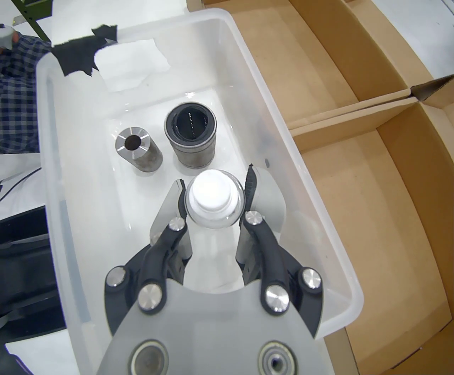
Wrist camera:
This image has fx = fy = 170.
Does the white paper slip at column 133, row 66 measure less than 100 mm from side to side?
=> Yes.
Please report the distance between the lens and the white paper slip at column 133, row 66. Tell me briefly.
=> Maybe 188 mm.
